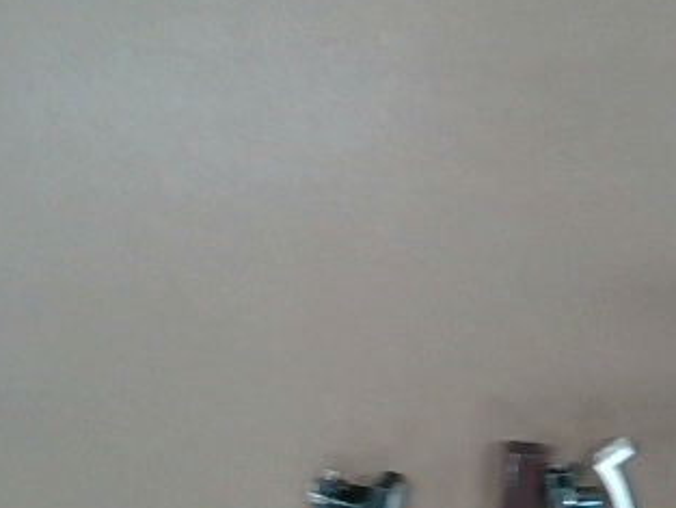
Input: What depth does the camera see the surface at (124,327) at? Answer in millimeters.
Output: Roughly 640 mm.
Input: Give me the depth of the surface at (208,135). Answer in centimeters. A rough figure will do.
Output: It's 62 cm away.
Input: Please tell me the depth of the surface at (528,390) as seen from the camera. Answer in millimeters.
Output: That's 591 mm.
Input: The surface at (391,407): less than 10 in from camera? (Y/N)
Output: N
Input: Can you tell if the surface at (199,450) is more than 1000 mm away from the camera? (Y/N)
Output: N
